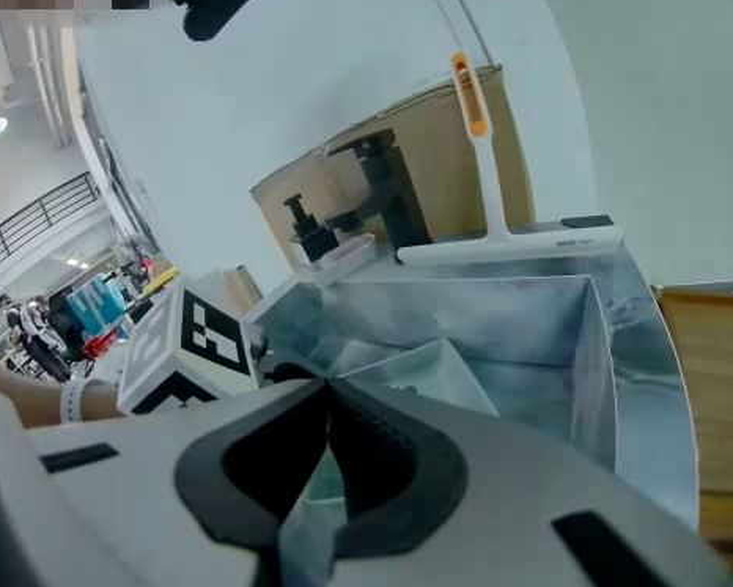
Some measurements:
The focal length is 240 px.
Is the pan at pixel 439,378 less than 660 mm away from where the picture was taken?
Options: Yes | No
Yes

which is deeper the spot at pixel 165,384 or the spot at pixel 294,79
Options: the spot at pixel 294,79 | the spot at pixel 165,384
the spot at pixel 294,79

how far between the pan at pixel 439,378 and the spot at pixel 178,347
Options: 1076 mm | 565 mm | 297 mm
297 mm

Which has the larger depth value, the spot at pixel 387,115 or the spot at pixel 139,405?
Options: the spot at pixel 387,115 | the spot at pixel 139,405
the spot at pixel 387,115

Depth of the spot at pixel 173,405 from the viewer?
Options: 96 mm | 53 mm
96 mm

